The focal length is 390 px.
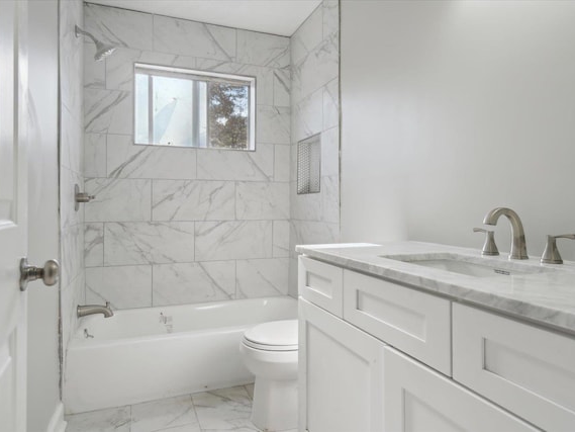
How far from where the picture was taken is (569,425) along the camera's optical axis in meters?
0.60

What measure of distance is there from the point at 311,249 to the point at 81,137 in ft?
6.81

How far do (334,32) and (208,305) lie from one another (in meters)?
2.22

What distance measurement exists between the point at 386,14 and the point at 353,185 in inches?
38.1

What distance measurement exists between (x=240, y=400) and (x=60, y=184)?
62.1 inches

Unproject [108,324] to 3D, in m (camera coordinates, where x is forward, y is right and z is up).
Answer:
(2.80, -1.27, -0.77)

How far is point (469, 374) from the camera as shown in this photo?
30.7 inches

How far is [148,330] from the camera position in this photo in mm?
2946

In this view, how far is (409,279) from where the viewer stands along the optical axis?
960 mm

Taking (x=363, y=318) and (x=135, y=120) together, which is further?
(x=135, y=120)

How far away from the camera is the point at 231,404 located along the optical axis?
2.31m

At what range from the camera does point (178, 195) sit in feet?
10.2

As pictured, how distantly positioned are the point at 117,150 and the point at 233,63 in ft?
3.87

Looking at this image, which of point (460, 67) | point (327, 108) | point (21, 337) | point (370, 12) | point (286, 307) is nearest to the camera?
point (21, 337)

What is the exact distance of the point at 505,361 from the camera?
0.71 m

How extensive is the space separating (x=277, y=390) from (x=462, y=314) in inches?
59.0

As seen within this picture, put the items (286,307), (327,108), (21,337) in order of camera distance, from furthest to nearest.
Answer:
(286,307), (327,108), (21,337)

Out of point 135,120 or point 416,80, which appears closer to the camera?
point 416,80

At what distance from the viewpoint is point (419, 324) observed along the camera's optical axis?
0.94 m

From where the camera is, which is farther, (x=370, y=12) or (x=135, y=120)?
(x=135, y=120)

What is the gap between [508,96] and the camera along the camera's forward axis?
1.38 metres

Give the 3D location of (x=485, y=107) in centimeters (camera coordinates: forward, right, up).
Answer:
(148, 76, 42)

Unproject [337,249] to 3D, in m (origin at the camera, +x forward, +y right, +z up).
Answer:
(1.54, 0.20, -0.13)
